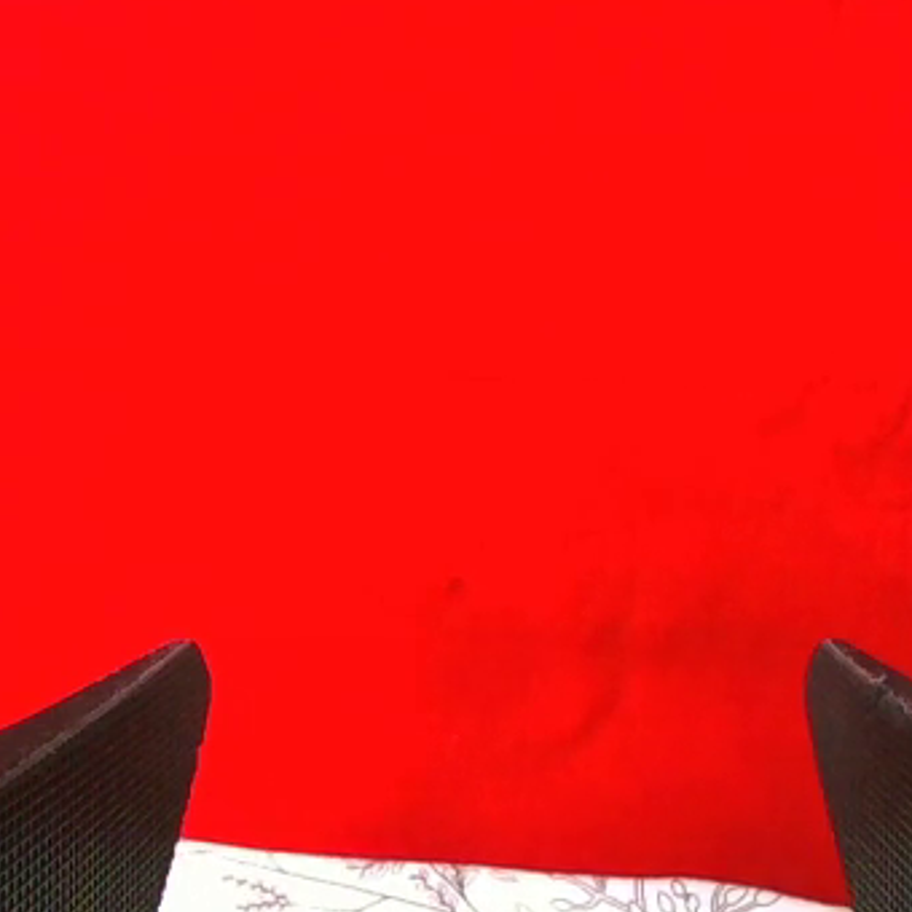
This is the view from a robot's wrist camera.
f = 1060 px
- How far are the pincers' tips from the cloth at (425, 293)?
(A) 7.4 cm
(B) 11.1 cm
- B
